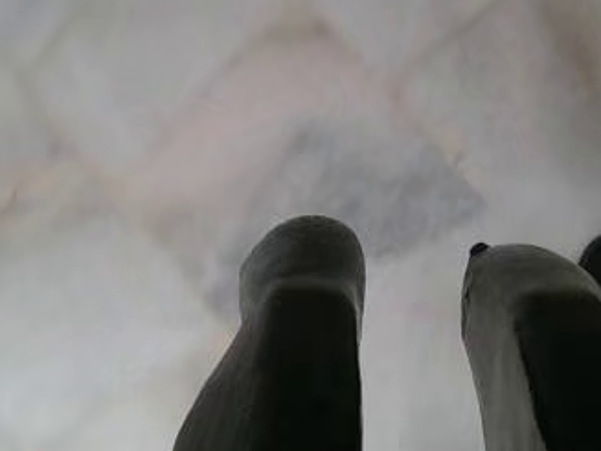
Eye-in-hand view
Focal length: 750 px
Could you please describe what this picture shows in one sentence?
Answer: Dark gripper fingers reach up from the bottom of the view, in front of a pale, blurry stone-like surface with grey and pinkish patches.
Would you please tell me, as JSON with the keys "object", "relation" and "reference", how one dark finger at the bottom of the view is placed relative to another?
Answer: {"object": "dark finger near the middle", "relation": "next to", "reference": "dark finger on the right"}
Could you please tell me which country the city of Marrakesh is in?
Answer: Marrakesh is in Morocco.
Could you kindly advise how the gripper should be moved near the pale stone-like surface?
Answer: Move it slowly and gently so the fingertips don't knock or scrape the surface.
Estimate the distance between the camera and the point at 272,126. Tell me briefly.
Answer: I'd estimate 68.7 cm.
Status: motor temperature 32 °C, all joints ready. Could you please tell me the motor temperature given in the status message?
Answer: 32 °C
Along the viewing direction, how far away is the pale marble floor tiles at 122,19? Tell me briefly.
Answer: 72.3 cm.
